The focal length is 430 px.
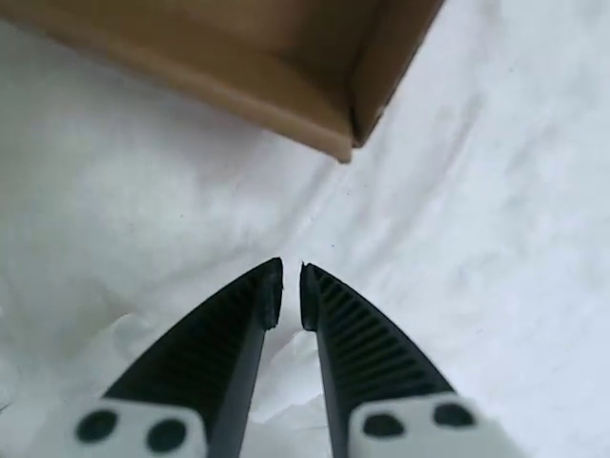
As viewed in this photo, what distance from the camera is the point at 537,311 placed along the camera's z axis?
0.162 meters

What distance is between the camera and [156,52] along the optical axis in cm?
7.9

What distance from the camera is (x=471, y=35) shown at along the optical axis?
0.121 meters

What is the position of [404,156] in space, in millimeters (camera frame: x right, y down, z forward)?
(29, -23, 137)

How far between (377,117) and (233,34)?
0.059 m

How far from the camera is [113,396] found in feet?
0.265

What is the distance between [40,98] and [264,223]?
0.080 meters

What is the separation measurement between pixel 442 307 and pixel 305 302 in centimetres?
6.2

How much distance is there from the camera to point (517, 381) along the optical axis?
177mm

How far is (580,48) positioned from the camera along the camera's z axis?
4.80 inches

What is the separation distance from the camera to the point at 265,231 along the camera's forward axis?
0.151 metres

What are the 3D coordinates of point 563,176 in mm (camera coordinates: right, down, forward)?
(80, -17, 139)

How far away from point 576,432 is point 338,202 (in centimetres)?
15.3

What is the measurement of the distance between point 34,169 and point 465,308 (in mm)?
160

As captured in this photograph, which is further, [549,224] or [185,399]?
[549,224]

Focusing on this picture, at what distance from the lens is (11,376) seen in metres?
0.186

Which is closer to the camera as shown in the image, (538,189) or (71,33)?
(71,33)

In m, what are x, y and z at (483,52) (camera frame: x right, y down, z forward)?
(0.049, -0.051, 0.123)

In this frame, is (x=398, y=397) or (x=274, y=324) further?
(x=274, y=324)

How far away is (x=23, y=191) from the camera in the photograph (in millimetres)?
149

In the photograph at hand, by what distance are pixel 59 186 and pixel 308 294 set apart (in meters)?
0.094
